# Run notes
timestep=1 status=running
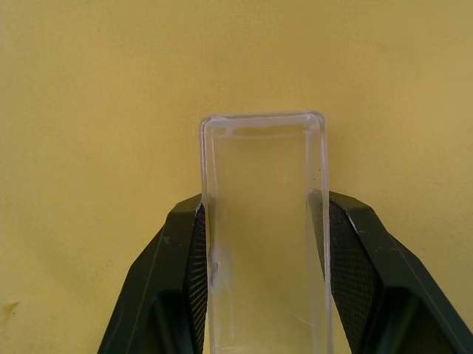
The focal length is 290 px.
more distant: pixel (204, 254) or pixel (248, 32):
Pixel (248, 32)
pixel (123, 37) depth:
0.11m
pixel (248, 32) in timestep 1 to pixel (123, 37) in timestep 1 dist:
0.05m
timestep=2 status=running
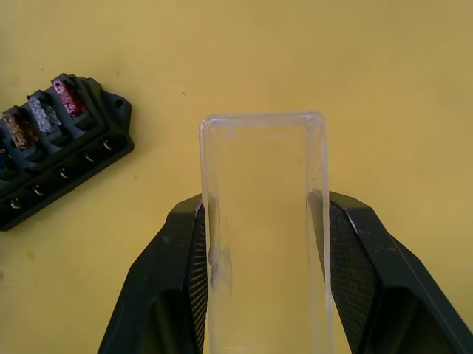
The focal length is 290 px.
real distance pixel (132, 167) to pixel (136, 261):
0.12m
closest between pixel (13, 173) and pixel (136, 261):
Pixel (136, 261)
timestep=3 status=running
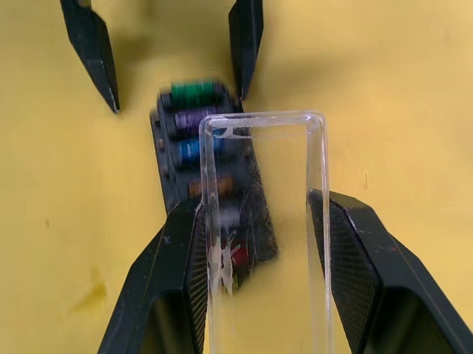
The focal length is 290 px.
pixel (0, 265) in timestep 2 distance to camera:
0.17m
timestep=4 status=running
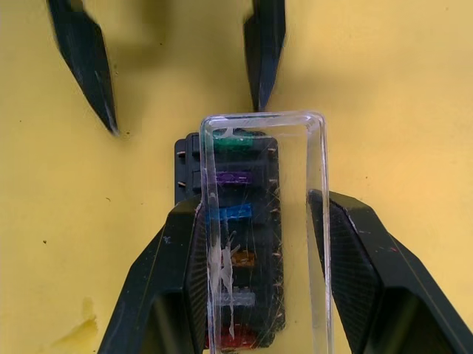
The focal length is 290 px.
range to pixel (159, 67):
0.16m
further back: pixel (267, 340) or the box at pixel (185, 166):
The box at pixel (185, 166)
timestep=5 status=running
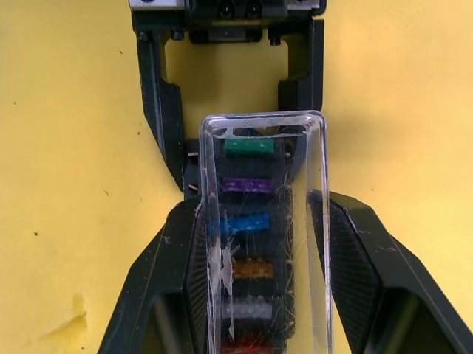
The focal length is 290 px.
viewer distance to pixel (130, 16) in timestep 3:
0.19m
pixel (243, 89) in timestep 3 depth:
0.17m
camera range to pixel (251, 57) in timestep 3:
0.17m
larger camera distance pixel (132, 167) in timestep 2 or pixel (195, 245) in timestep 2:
Pixel (132, 167) in timestep 2
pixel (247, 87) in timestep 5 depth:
0.16m
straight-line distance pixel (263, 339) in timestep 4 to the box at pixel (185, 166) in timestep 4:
0.08m
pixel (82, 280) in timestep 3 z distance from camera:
0.15m
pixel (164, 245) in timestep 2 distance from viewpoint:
0.07m
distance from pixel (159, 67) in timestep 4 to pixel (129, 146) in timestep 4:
0.05m
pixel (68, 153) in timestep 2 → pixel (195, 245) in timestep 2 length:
0.12m
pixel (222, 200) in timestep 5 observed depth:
0.10m
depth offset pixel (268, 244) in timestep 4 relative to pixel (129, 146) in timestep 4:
-0.04m
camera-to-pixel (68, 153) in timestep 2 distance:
0.16m
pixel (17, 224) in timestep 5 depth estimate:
0.14m
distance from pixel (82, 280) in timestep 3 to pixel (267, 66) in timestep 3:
0.16m
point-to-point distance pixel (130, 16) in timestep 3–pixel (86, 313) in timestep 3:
0.18m
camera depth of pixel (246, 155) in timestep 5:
0.10m
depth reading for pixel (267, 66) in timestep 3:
0.18m
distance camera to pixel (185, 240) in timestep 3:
0.07m
